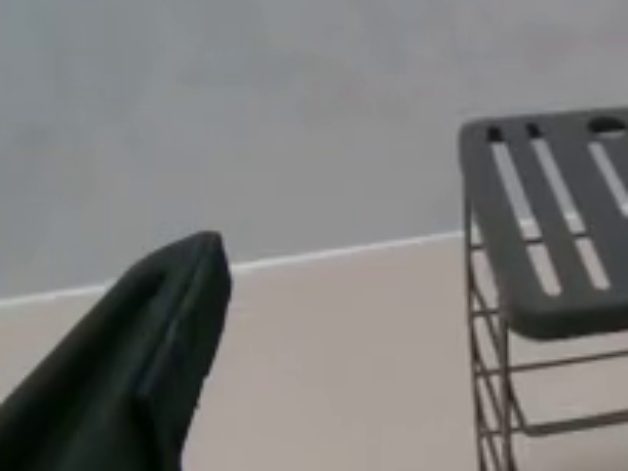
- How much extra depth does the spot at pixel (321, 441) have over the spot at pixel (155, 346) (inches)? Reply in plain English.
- Compared with the spot at pixel (155, 346), the spot at pixel (321, 441) is farther from the lens by 17.4 inches.
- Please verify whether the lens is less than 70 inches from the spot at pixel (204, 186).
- yes
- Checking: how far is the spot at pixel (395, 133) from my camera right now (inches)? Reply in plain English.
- From the lens, the spot at pixel (395, 133) is about 30.9 inches away.
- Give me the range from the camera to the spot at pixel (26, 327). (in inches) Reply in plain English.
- The estimated depth of the spot at pixel (26, 327) from the camera is 29.0 inches.
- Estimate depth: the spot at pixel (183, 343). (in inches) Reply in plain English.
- The scene depth at the spot at pixel (183, 343) is 4.6 inches.
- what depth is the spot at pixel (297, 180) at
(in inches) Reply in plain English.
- The range from the camera to the spot at pixel (297, 180) is 31.1 inches.
